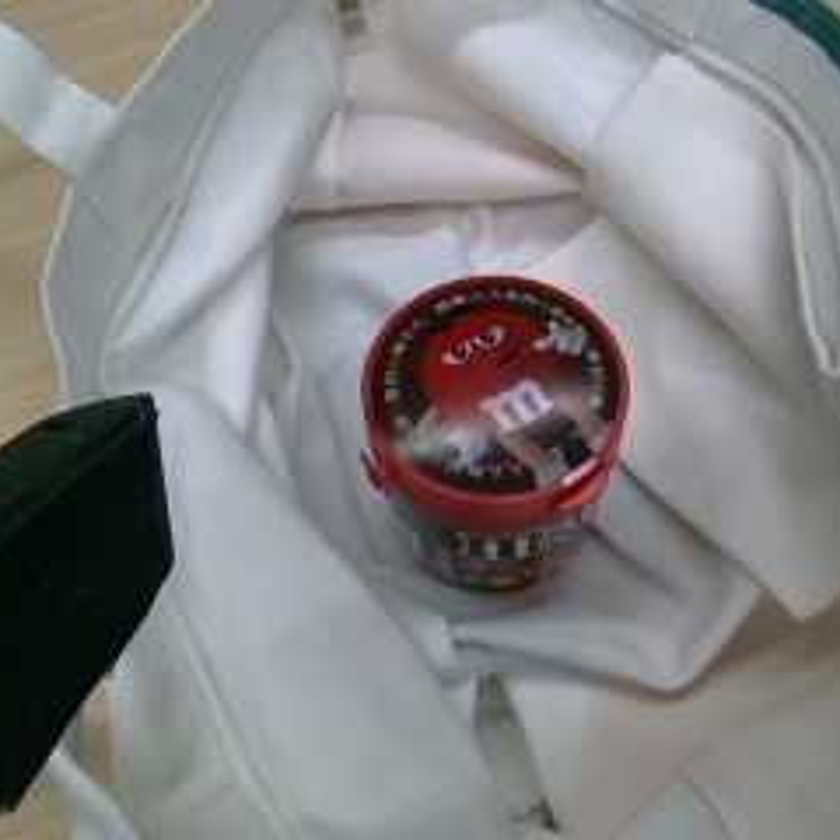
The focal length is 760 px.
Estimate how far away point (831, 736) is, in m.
0.176
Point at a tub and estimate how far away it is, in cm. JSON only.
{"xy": [537, 561], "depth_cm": 20.1}
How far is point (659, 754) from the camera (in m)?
0.206
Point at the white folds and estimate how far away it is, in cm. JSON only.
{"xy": [698, 428], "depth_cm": 24.7}
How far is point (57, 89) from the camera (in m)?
0.191
